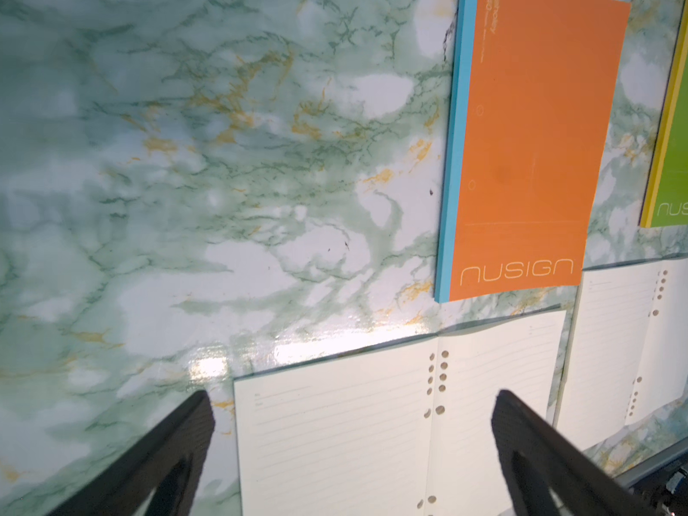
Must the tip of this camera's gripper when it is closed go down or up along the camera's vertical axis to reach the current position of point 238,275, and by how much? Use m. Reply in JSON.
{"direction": "up", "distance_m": 0.037}

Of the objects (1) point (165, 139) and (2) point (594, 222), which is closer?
(1) point (165, 139)

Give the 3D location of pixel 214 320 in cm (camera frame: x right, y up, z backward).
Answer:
(-7.4, -3.3, -16.7)

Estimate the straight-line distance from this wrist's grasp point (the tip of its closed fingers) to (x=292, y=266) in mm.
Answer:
95

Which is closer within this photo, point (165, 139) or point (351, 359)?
point (165, 139)

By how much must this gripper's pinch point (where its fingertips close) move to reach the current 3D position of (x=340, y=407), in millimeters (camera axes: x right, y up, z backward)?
(-3, -54, -114)

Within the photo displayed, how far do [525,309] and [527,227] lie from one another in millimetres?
77

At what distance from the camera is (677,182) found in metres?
0.31

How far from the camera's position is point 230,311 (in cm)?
16.9

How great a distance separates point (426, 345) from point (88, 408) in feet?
0.69

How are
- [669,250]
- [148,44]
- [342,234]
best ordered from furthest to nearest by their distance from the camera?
[669,250]
[342,234]
[148,44]

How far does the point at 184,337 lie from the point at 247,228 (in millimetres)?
67

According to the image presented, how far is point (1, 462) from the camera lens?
14.6 cm

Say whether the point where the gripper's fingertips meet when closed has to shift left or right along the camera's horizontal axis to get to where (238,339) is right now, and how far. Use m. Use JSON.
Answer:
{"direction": "left", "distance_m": 0.063}

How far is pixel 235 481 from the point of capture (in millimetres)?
195

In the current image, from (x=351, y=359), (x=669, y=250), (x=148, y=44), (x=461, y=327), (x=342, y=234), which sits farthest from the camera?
(x=669, y=250)

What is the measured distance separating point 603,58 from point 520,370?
0.26 meters

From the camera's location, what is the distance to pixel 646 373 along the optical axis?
38.4 centimetres

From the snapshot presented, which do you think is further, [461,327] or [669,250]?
[669,250]

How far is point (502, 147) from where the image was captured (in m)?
0.21

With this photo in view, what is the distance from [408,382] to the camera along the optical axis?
9.04 inches

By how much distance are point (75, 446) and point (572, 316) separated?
1.325ft

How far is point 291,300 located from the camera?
0.18 m

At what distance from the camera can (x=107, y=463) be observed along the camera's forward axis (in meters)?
0.16

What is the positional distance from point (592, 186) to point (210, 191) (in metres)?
0.31

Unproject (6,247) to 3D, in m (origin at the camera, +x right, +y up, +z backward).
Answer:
(-0.149, 0.005, -0.128)

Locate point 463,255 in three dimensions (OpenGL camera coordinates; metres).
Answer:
(0.090, 0.002, -0.218)
